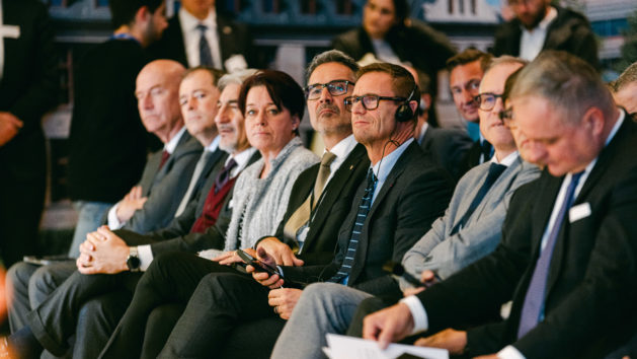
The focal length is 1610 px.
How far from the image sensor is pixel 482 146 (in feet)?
23.6

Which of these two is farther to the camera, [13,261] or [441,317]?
[13,261]

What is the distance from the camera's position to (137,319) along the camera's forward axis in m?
6.33

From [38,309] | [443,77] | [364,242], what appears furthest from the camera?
[443,77]

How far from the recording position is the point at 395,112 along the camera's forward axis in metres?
5.97

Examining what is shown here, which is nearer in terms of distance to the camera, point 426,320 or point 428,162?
point 426,320

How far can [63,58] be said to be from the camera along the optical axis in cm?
1284

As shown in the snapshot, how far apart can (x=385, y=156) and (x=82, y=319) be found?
6.87 ft

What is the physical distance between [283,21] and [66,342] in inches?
277

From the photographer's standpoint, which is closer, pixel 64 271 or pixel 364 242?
pixel 364 242

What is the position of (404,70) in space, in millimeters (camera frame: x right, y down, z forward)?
(327, -413, 6094)

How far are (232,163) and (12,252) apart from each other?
359 cm

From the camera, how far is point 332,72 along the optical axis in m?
7.12

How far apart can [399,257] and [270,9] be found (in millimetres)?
8732

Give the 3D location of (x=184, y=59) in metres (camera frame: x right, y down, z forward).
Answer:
(-0.92, -0.83, 11.07)

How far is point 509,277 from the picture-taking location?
430 centimetres

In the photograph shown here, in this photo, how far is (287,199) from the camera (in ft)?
23.3

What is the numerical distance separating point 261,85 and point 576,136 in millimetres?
3814

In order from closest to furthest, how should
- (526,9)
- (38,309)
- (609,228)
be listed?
(609,228)
(38,309)
(526,9)

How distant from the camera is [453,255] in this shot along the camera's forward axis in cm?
472

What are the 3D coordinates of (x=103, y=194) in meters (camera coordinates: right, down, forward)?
(-1.39, 0.09, 10.37)

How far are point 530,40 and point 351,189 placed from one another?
386cm

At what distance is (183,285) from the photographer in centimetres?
636
